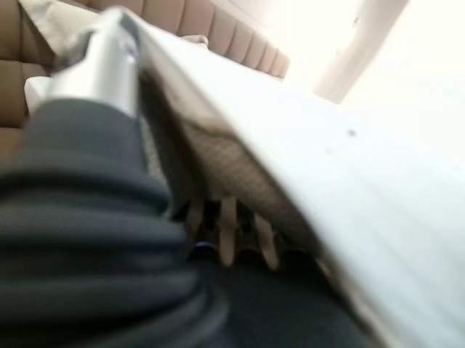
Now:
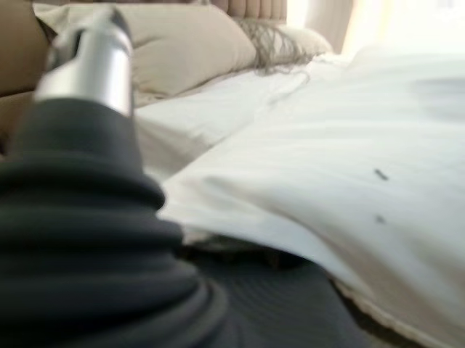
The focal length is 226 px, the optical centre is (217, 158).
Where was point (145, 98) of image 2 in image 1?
hidden
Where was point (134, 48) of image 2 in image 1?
hidden
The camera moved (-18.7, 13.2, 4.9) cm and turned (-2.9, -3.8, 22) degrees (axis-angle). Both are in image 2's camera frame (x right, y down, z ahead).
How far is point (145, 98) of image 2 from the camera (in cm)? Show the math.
In image 1: hidden, so can't triangulate
Depth by eye: about 56.1 cm
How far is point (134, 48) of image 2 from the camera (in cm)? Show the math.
In image 1: hidden, so can't triangulate
Depth by eye: about 59.1 cm
